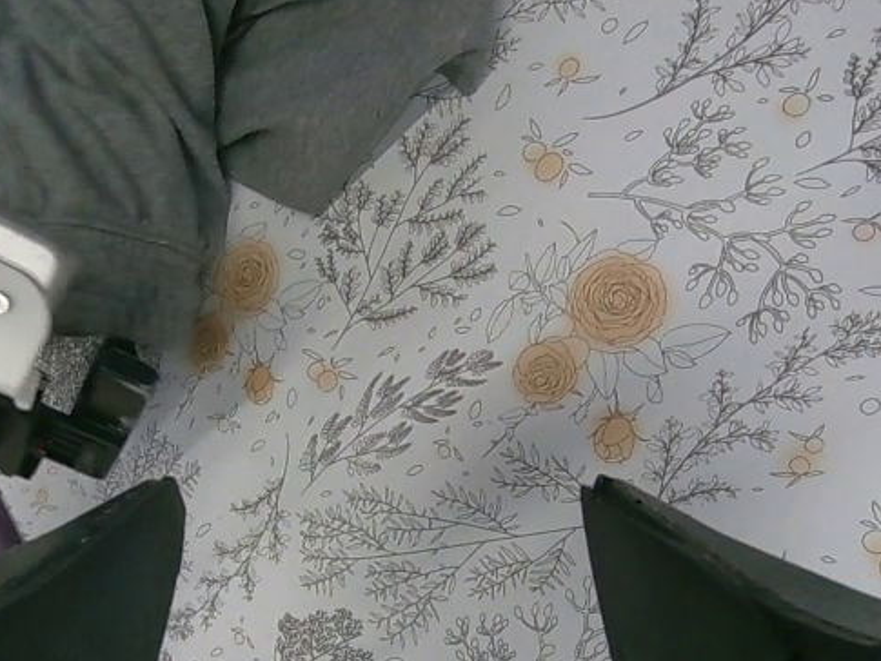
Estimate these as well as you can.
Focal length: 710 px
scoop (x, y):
no scoop in view
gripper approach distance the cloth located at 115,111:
21.1 centimetres
